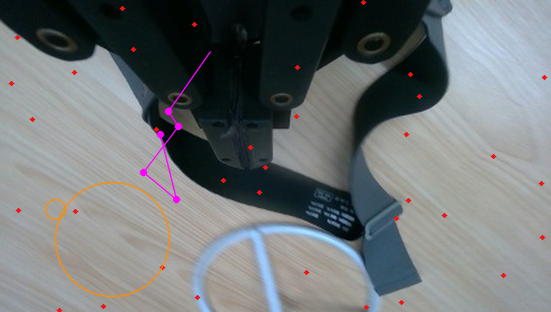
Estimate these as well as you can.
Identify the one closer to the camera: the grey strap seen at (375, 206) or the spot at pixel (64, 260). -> the grey strap seen at (375, 206)
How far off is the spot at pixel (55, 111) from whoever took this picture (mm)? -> approximately 179 millimeters
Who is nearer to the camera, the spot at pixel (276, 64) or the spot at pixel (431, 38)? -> the spot at pixel (276, 64)
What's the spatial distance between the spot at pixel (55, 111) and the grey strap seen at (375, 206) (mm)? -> approximately 210 millimeters
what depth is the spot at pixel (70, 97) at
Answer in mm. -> approximately 174 millimeters
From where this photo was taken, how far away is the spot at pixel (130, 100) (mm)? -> approximately 171 millimeters
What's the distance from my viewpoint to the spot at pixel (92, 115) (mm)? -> approximately 177 millimeters
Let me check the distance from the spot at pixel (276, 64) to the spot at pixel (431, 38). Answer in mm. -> approximately 83 millimeters
